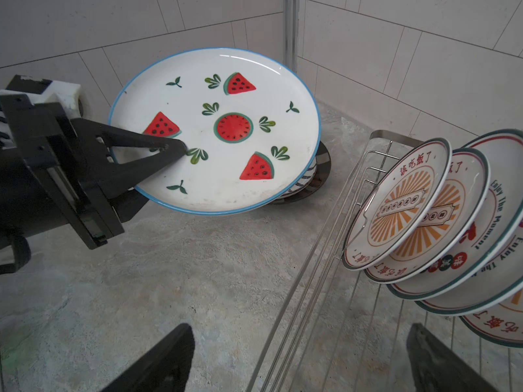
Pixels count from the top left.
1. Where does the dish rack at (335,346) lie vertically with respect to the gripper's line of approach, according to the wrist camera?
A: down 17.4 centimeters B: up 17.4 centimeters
A
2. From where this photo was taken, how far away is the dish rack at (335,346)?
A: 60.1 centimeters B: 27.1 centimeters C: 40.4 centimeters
B
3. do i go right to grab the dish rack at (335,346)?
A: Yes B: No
A
